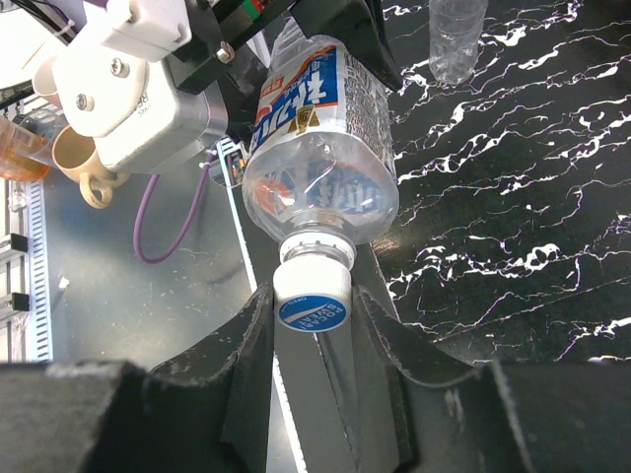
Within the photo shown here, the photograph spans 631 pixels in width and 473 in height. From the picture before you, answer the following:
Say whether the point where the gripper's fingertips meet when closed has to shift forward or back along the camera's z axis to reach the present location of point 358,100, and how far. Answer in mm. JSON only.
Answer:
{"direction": "forward", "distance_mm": 30}

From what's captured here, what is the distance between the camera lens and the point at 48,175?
694 mm

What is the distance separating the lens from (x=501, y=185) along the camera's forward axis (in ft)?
1.59

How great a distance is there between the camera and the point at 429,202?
502mm

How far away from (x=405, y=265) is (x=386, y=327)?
1.315 ft

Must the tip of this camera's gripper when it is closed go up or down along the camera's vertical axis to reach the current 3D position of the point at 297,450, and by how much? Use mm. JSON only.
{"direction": "down", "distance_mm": 230}

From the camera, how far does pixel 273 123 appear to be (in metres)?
0.17

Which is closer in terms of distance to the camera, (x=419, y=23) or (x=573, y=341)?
(x=573, y=341)

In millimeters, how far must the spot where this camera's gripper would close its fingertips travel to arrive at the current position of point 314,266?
18

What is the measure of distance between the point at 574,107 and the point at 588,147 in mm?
58

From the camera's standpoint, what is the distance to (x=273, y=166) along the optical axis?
16.1 centimetres

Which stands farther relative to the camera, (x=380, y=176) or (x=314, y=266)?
(x=380, y=176)

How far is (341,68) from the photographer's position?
0.602 feet

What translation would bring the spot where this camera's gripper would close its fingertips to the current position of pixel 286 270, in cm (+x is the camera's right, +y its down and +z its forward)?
(-1.0, -0.9, -1.2)

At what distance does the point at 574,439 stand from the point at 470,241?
475mm

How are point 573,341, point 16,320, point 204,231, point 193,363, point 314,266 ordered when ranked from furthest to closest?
1. point 16,320
2. point 204,231
3. point 573,341
4. point 314,266
5. point 193,363

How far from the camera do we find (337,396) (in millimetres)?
462

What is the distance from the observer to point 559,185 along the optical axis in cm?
46.6

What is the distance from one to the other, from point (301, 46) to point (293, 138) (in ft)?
0.25

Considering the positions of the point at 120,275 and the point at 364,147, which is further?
the point at 120,275

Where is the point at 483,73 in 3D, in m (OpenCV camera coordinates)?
(0.229, -0.233, 0.533)

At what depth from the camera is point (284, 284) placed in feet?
0.44

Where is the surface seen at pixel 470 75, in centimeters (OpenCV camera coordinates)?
(21.2, -23.2, 53.7)

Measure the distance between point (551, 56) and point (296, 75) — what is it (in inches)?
19.26

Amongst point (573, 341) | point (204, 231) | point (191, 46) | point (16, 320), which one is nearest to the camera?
point (191, 46)

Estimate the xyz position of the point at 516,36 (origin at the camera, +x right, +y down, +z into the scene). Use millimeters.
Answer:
(276, -286, 536)

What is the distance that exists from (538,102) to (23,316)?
2.736 feet
